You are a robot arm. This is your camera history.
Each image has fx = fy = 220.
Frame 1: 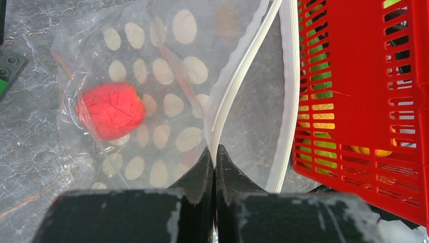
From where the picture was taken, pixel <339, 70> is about 309mm away.
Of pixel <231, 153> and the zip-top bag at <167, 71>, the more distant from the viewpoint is pixel <231, 153>.
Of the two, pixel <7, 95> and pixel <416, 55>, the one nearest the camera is pixel <416, 55>.
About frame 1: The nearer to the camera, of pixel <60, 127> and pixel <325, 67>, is pixel <60, 127>.
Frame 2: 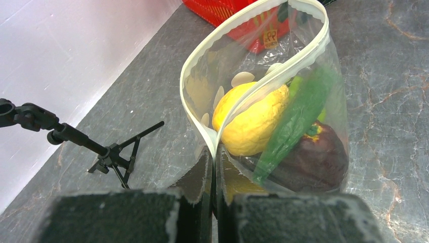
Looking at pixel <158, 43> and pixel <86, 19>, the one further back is pixel <158, 43>.
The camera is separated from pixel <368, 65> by 363mm.
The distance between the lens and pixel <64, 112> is 563mm.
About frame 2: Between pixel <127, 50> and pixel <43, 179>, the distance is 402mm.
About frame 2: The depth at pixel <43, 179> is 500mm.
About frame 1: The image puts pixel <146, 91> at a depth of 290mm.
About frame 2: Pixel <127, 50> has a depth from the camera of 656mm.
